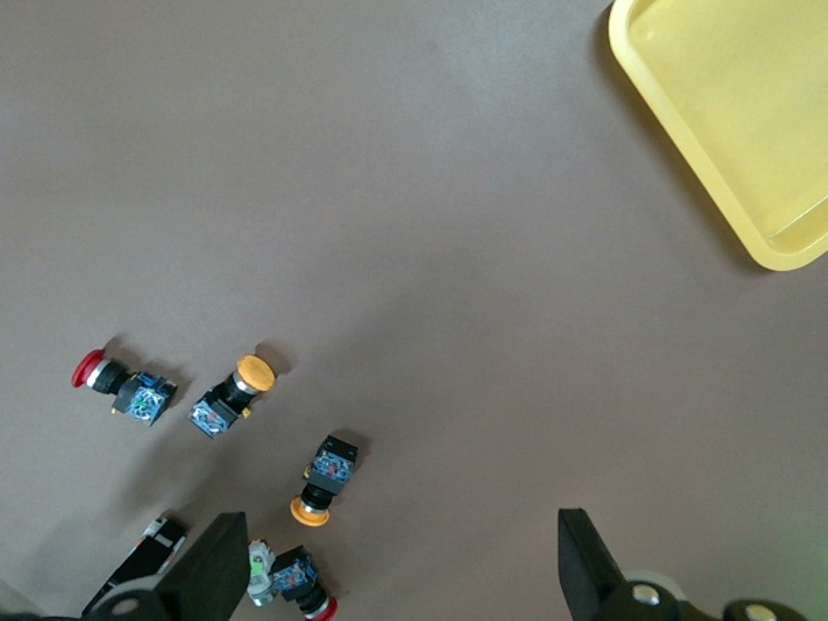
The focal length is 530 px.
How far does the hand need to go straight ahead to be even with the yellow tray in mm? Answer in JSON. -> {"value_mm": 280}
